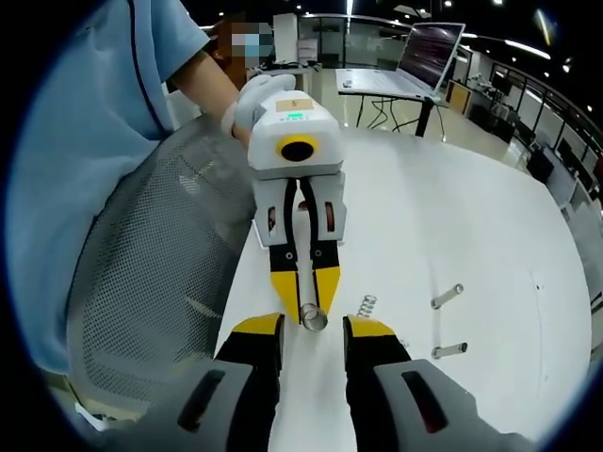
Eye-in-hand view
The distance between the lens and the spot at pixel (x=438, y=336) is 18.7 cm.
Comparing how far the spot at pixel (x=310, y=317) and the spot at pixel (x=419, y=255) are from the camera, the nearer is the spot at pixel (x=310, y=317).
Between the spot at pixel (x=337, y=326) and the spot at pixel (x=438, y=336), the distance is 13.5 cm.
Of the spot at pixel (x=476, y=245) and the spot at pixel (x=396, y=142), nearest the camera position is the spot at pixel (x=476, y=245).
